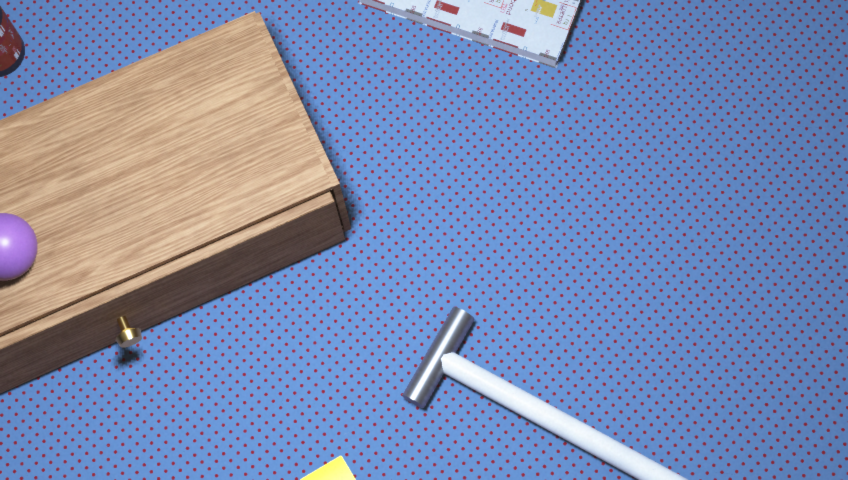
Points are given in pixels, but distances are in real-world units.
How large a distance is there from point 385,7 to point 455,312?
37.2 centimetres

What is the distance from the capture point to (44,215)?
165.8 centimetres

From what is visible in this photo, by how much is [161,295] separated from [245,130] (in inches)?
7.54

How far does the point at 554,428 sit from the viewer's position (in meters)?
1.709

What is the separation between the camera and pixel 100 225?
165.3cm

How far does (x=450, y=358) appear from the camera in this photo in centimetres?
173.1

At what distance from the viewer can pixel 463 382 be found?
1732mm

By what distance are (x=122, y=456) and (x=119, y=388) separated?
74 millimetres

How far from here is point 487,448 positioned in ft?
5.666

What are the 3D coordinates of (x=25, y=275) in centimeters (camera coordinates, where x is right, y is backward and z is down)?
(-39.8, -164.0, 3.6)

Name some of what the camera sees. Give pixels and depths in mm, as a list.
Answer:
- hammer (519,401): 1715 mm

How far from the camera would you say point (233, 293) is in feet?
5.861

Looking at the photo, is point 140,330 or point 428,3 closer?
point 140,330

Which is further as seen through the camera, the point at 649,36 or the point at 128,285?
the point at 649,36

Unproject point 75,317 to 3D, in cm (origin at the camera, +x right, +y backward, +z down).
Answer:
(-34.9, -164.0, 7.8)

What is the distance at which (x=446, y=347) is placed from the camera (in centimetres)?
173.4

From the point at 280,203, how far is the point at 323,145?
196 millimetres

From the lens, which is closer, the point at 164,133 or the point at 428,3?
the point at 164,133
